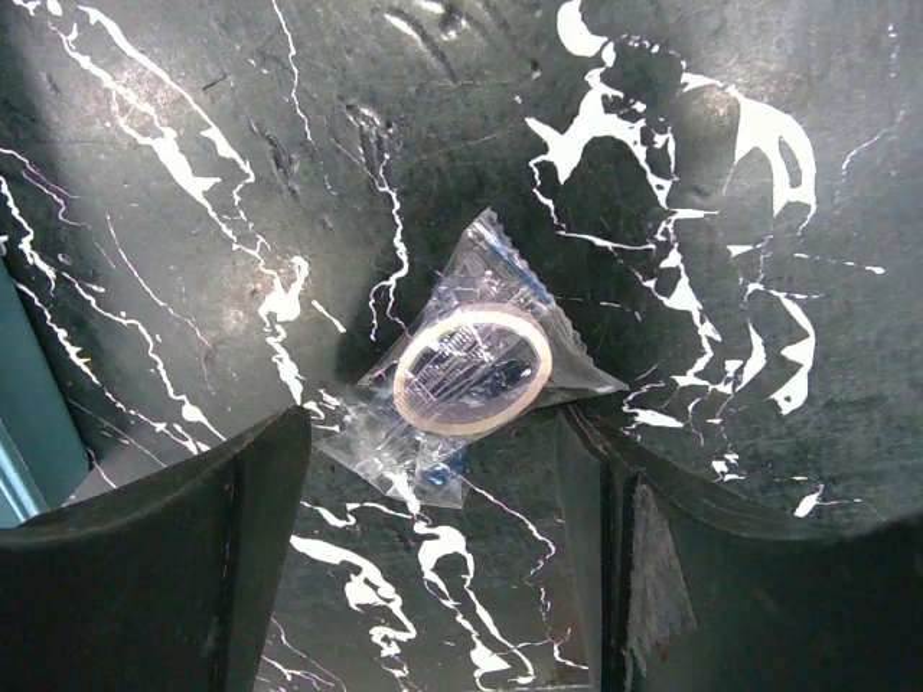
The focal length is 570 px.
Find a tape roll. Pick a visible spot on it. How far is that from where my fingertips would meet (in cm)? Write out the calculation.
Where the fingertips would meet: pixel (431, 415), depth ~ 14.9 cm
Tape roll: pixel (498, 316), depth ~ 11.9 cm
Ahead = object depth - fingertip depth = 11.9 - 14.9 = -3.0 cm
Right of the fingertips ~ 1.6 cm
Down from the fingertips ~ -2.4 cm
Straight-line distance = sqrt(ahead**2 + right**2 + down**2) = sqrt((-3.0)**2 + 1.6**2 + (-2.4)**2) = 4.2 cm
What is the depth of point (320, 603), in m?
0.226
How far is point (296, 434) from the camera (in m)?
0.139
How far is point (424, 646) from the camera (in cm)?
23.4
